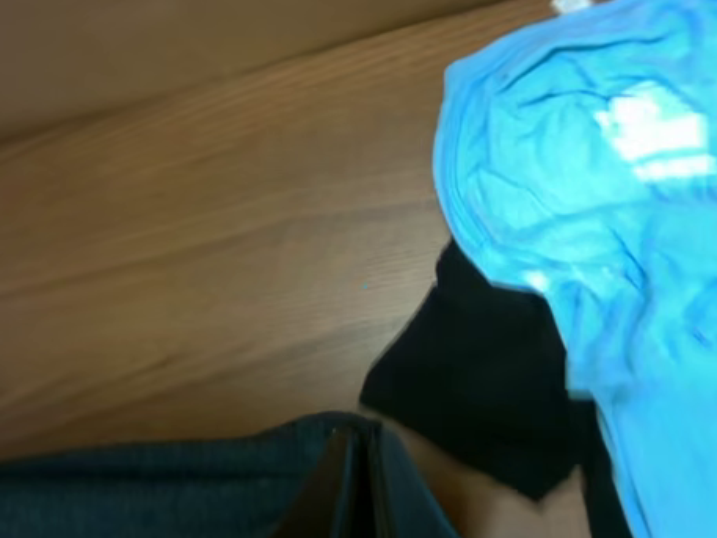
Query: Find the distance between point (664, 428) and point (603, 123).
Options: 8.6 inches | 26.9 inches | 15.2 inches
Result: 8.6 inches
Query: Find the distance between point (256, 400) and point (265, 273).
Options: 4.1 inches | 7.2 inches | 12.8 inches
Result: 4.1 inches
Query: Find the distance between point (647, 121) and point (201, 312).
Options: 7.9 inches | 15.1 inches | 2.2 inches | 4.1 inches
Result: 15.1 inches
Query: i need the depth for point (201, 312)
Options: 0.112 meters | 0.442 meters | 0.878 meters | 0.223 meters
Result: 0.442 meters
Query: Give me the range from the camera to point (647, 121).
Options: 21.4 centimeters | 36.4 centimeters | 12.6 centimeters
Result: 36.4 centimeters
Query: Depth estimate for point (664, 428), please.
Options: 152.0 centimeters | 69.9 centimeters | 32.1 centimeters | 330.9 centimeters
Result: 32.1 centimeters
